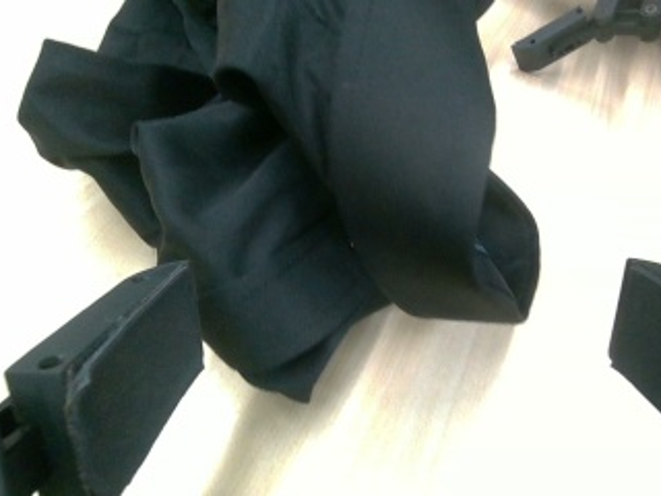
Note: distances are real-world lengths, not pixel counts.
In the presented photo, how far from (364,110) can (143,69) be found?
0.07 m

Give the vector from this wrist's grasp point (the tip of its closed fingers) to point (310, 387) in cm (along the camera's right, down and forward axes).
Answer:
(-2.3, 3.2, 1.4)

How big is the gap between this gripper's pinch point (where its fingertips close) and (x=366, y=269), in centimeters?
1.5

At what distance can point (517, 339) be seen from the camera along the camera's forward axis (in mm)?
184

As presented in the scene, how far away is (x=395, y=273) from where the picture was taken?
118mm

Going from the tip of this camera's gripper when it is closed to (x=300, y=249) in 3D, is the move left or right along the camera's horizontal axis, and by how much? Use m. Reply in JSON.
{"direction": "left", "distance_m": 0.025}

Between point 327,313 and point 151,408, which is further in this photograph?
point 327,313

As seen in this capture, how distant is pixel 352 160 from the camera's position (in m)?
0.10

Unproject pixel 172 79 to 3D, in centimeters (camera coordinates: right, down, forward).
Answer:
(-4.7, -5.1, 13.8)

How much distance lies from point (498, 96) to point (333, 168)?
19.6 cm

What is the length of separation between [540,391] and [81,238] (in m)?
0.19

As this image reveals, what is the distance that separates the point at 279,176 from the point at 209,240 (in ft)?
0.09

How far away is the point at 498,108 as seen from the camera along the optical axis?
252 mm

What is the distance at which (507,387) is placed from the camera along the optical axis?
6.85 inches

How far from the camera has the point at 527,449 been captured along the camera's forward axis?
164 mm

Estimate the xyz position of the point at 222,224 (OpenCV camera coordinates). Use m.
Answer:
(-0.026, -0.006, 0.109)

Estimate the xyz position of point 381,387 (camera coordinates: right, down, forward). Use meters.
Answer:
(0.019, 0.052, 0.167)

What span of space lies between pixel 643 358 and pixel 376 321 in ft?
0.35

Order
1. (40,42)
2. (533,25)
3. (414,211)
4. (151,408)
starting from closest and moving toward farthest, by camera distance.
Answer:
(151,408)
(414,211)
(40,42)
(533,25)

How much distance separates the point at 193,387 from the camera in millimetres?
157

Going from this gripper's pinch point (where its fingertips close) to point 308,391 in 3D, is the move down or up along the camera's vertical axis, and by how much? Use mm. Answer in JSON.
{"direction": "down", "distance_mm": 34}

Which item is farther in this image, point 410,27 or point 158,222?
point 158,222

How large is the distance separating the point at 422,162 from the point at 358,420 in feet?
0.34

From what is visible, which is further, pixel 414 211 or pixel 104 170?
pixel 104 170

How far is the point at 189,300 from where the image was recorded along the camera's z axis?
0.320 feet

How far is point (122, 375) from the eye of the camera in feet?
0.23

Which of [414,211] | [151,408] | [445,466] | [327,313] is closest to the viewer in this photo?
[151,408]
